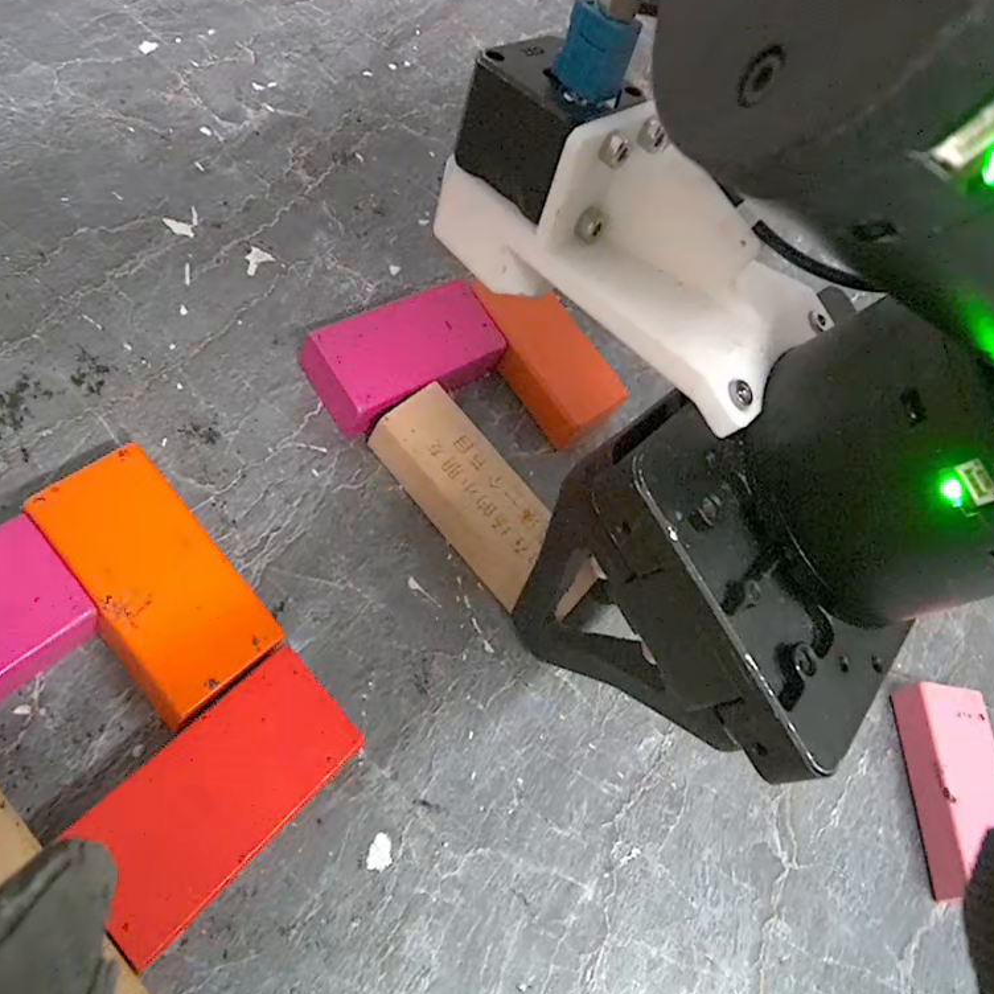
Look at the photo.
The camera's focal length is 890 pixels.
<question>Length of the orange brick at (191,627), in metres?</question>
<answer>0.058 m</answer>
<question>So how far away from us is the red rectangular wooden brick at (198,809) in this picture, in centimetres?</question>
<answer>18.2 cm</answer>
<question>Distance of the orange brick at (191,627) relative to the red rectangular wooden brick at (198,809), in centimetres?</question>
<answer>3.7 cm</answer>
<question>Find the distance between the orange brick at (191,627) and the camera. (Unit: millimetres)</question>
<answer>200 mm</answer>
